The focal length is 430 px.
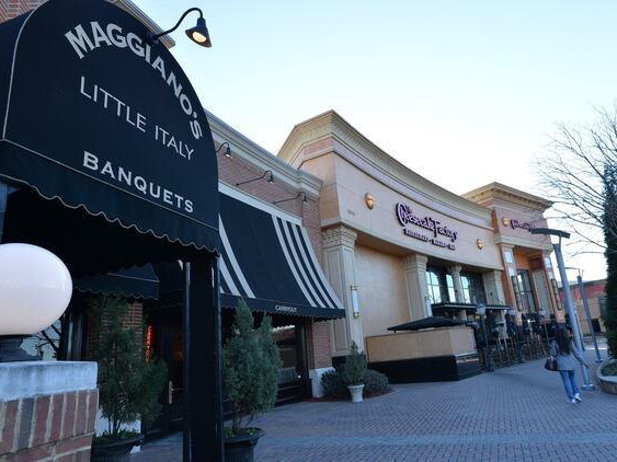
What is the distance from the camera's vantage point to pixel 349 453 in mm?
6870

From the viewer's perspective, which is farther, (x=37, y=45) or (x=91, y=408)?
(x=37, y=45)

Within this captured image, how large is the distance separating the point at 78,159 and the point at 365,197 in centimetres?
1683

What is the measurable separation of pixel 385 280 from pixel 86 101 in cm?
1937

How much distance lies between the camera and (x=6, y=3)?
720cm

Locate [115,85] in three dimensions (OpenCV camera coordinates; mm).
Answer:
(-1791, -1349, 3979)

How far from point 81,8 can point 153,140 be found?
1.26m

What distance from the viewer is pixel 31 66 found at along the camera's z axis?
10.6ft

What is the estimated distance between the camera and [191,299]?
5342 mm

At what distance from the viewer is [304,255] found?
15.5 meters

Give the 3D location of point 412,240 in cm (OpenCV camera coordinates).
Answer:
(552, 49, 2249)

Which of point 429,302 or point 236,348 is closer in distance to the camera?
point 236,348

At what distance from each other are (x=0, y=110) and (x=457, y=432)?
26.4 feet

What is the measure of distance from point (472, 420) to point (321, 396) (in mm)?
6895

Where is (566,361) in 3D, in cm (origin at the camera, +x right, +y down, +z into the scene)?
(589, 299, 964)

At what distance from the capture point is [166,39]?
11.1 m

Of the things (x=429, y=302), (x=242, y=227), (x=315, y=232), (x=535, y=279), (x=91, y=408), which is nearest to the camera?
(x=91, y=408)

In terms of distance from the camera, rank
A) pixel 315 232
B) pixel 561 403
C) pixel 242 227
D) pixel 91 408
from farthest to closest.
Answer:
1. pixel 315 232
2. pixel 242 227
3. pixel 561 403
4. pixel 91 408

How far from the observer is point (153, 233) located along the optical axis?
3994mm

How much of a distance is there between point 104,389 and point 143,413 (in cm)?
63

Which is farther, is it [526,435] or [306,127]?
[306,127]

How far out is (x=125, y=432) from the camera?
572 centimetres

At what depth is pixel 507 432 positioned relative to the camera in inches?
286
